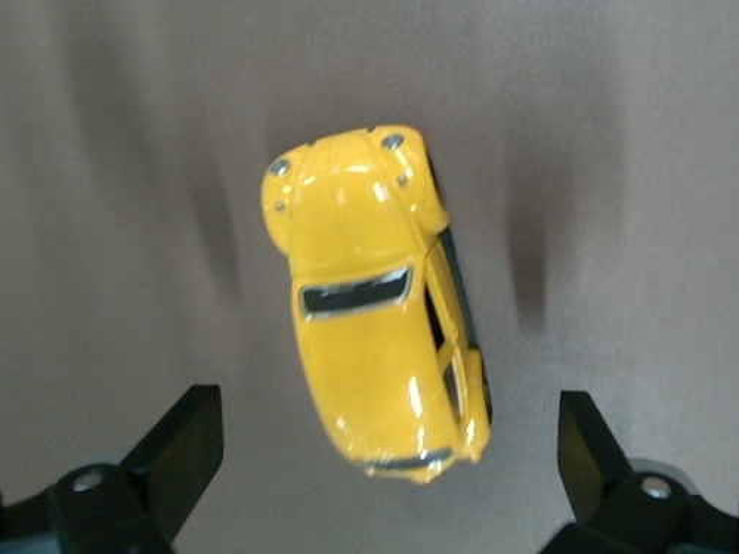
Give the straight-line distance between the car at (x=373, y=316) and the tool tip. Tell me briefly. Around 39 mm to the car at (x=373, y=316).
